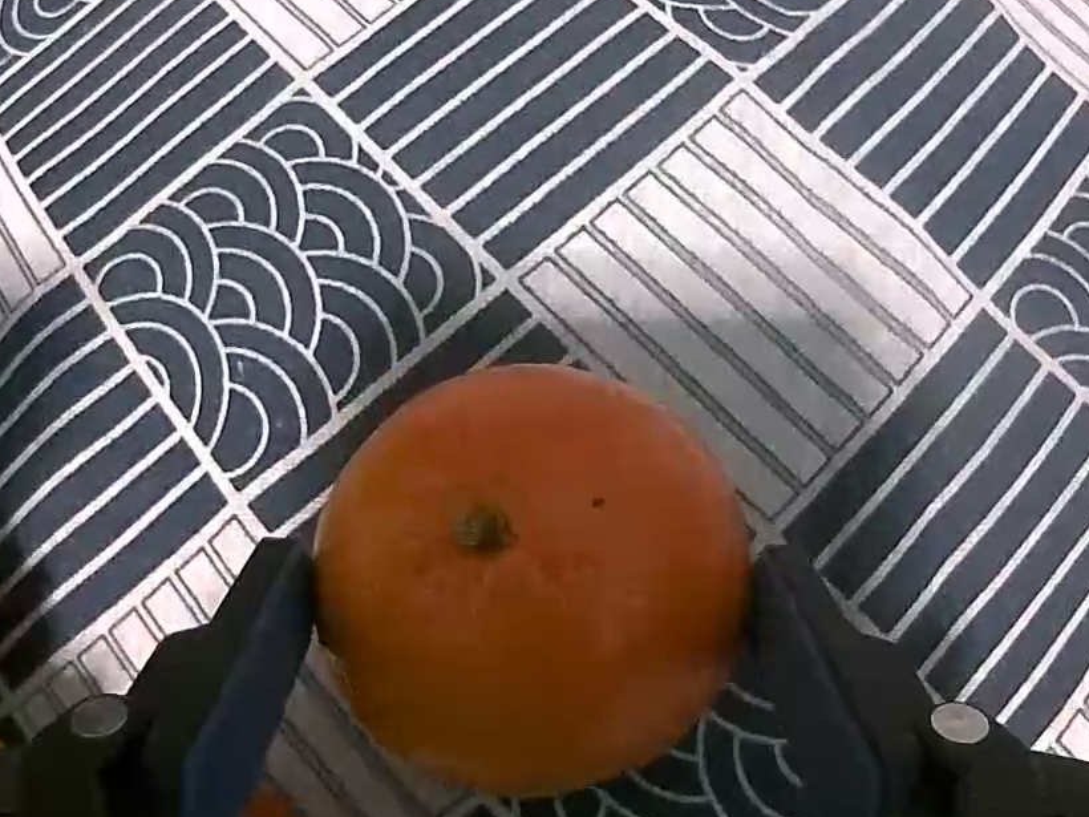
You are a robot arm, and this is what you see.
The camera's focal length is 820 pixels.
viewer distance to the large round orange at (530, 550) (inches): 4
breadth of the large round orange at (530, 550) (inches): 2
